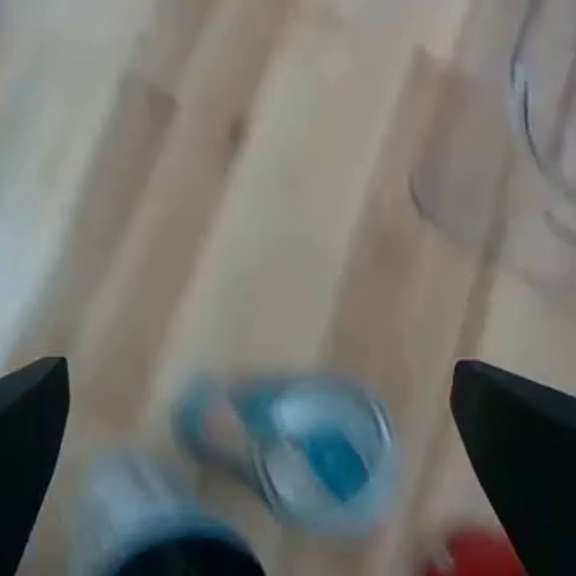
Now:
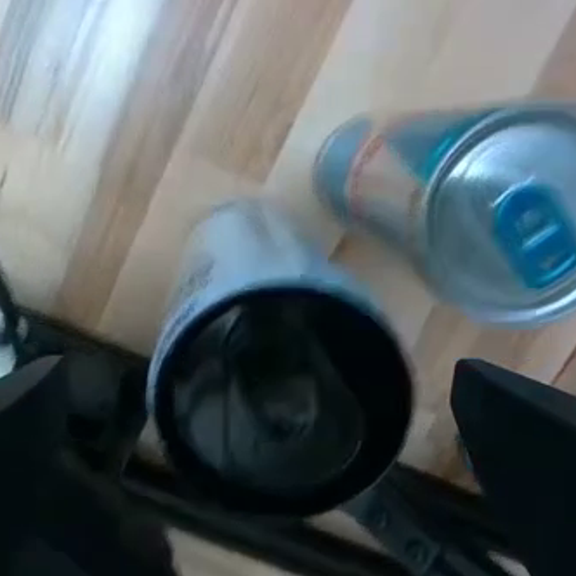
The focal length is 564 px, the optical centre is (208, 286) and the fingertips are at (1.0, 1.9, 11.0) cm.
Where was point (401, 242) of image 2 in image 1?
[248, 480]
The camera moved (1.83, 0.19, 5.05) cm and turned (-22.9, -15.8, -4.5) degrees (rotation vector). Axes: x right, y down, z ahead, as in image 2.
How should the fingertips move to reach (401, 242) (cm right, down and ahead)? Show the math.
Match in image 1: (248, 480)
Lens distortion: small, but the parallax is too slight for a reliable depth
Depth by eye ≈ 14.3 cm
Right of the camera = (x - centre x) · depth / focal length = (401 - 208) · 14.3 / 564 = 4.9 cm
Down from the camera = (y - centre y) · depth / focal length = (242 - 286) · 14.3 / 564 = -1.1 cm
Offset = (right, down, depth) - fingertips = (4.9, -1.1, 14.3) - (1.0, 1.9, 11.0) = (3.9, -3.0, 3.3) cm
Would the fingertips close on that exact spot? no
